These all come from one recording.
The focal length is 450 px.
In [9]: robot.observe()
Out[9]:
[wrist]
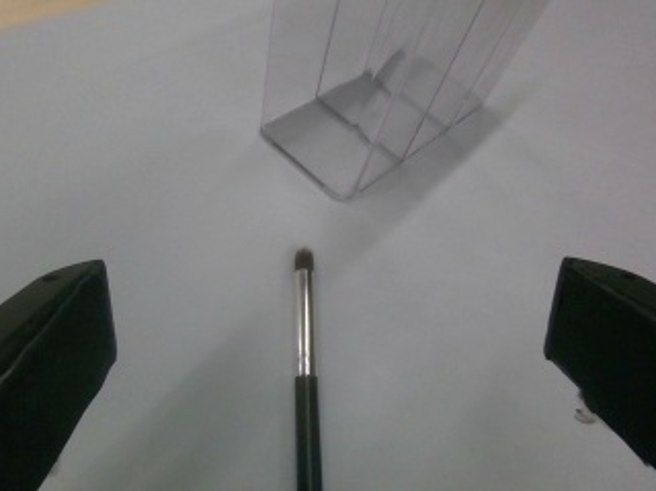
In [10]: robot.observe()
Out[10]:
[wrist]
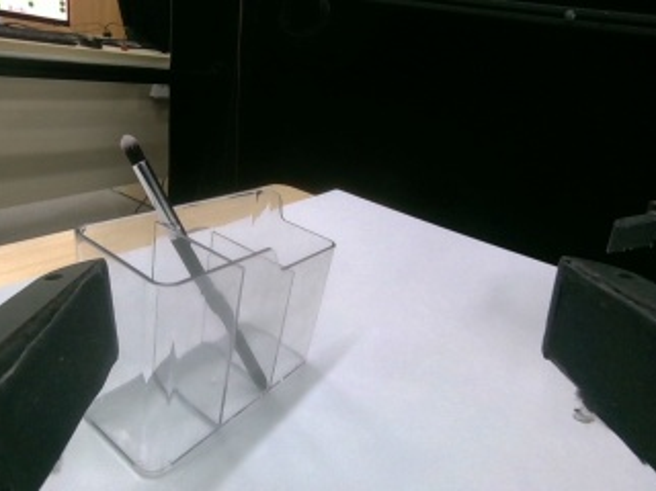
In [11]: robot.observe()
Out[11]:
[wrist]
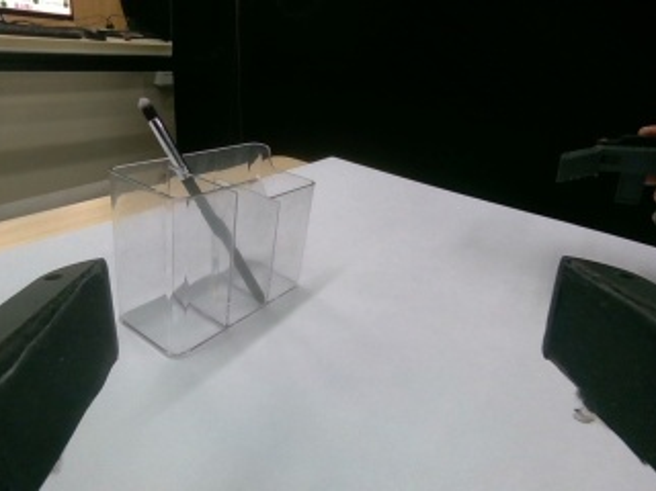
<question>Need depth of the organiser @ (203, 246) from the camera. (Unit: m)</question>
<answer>0.236</answer>
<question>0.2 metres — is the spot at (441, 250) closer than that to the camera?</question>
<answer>No.</answer>
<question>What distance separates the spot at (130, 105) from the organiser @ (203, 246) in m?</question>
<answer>1.686</answer>
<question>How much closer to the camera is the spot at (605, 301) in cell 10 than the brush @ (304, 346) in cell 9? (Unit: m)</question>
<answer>0.079</answer>
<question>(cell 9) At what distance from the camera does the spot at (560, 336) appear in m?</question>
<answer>0.082</answer>
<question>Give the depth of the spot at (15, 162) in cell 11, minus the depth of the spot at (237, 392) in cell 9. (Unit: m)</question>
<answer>1.202</answer>
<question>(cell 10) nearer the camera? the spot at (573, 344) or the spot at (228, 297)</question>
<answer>spot at (573, 344)</answer>
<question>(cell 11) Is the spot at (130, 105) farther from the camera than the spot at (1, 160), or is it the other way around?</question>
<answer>spot at (130, 105)</answer>
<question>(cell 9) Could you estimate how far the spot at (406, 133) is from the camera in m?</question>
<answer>0.195</answer>
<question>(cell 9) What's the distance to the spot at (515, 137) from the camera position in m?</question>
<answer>0.254</answer>
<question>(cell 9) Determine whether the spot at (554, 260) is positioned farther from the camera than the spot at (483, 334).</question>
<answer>Yes.</answer>
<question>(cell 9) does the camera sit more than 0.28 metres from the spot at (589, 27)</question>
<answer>Yes.</answer>
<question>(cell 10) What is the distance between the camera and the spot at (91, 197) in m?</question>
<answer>1.922</answer>
